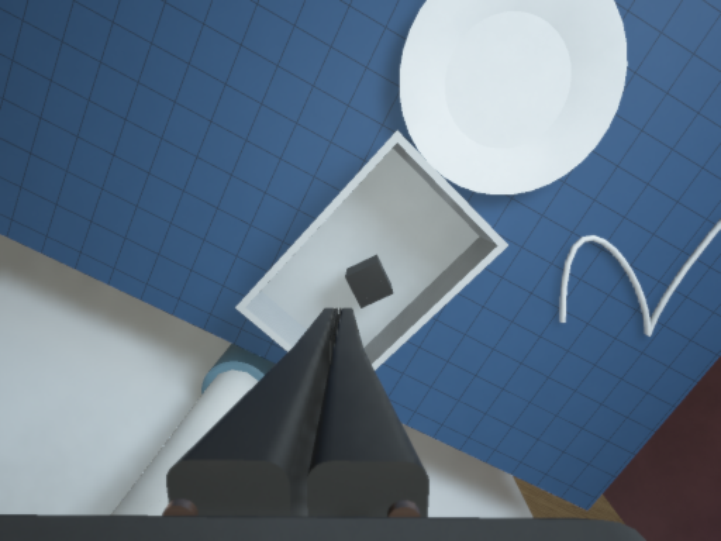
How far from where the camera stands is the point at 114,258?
1.418 feet

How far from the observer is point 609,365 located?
1.504 feet

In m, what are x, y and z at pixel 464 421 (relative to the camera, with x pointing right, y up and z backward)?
(0.138, -0.202, -0.481)

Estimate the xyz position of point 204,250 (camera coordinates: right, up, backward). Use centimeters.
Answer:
(-18.5, 2.4, -42.8)

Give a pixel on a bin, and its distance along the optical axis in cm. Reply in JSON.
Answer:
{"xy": [386, 230], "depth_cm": 41.7}

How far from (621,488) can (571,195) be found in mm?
508

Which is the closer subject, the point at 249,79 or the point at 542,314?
the point at 249,79

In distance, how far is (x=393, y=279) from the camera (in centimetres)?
43.1

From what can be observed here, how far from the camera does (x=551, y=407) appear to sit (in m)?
0.474

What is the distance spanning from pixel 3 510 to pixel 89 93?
393mm

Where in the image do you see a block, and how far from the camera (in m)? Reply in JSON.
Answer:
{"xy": [369, 281], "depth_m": 0.390}

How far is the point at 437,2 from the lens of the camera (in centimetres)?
35.0

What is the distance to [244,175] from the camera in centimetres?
40.7

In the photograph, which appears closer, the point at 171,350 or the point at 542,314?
the point at 542,314

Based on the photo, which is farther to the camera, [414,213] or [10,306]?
[10,306]

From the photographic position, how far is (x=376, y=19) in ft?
1.204

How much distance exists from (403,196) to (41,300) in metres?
0.517

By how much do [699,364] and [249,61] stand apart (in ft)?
2.118

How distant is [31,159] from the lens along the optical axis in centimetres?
40.5

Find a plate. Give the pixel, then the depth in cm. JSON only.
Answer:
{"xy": [511, 88], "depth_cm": 37.7}
